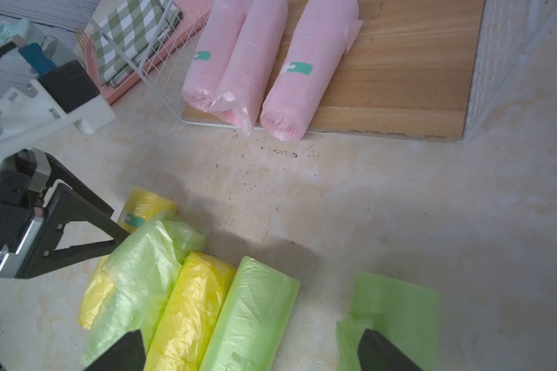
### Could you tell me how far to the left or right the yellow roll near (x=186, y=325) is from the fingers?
Left by 5.2 centimeters

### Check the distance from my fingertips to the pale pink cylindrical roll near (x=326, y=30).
22.7 centimeters

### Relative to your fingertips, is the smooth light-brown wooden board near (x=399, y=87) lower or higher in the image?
Higher

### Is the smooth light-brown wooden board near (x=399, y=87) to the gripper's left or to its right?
Right

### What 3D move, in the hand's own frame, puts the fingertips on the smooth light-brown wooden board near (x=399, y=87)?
Right by 12.7 centimeters, then up by 8.6 centimeters, then forward by 16.2 centimeters

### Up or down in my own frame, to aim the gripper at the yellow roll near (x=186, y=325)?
Down

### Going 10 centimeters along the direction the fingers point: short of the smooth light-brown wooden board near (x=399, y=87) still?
Yes

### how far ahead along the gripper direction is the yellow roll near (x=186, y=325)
5.6 centimeters

